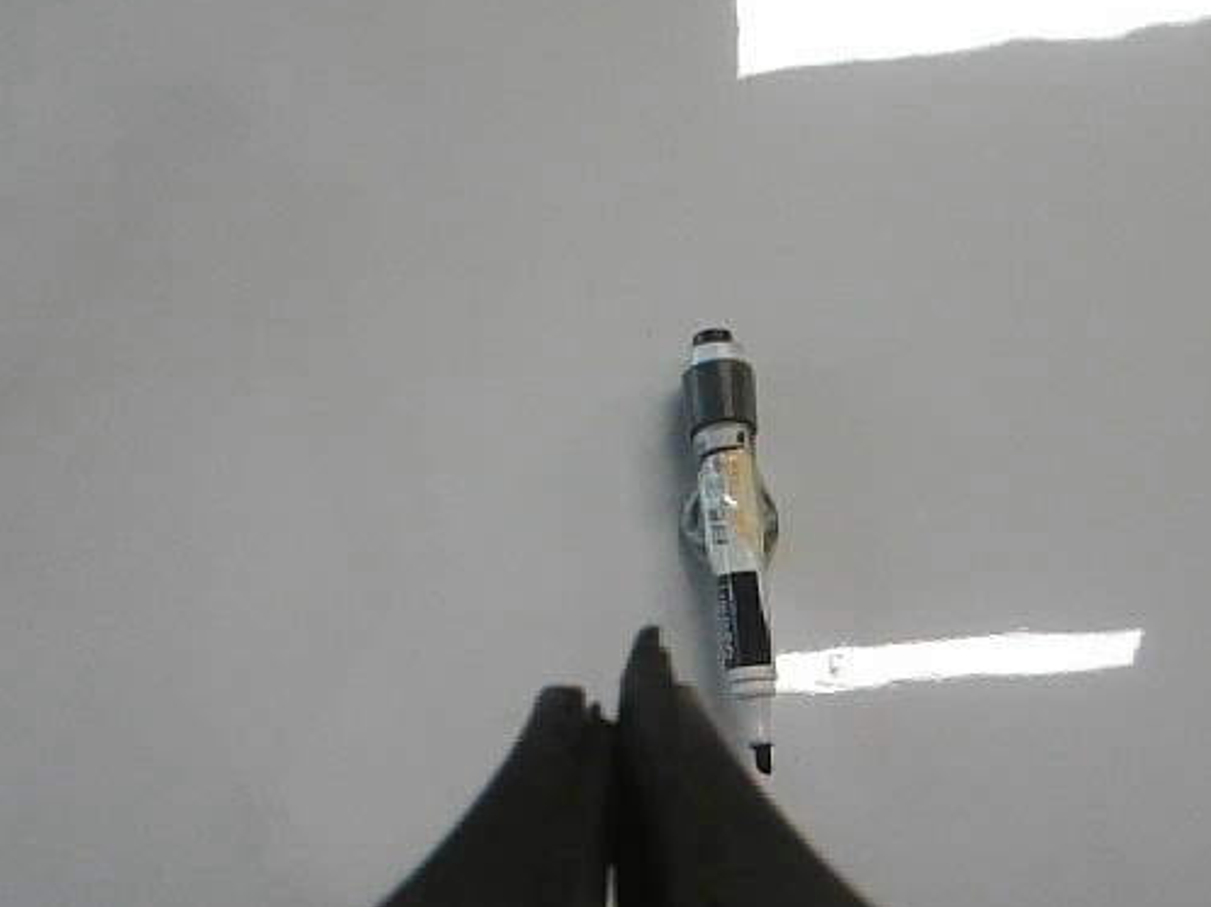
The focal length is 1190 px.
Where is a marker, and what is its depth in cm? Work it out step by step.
Position in the image: (730, 541)
Edge pixels: (693, 551), (771, 552)
Size in pixels = √((771 − 693)² + (552 − 551)²) = 78 px
True size ≈ 2.4 cm
Depth = focal length × true size ÷ size in pixels = 1190 × 2.4 ÷ 78 = 36.6 cm
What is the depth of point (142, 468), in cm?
38.3
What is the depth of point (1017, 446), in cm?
37.9
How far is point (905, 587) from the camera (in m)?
0.371
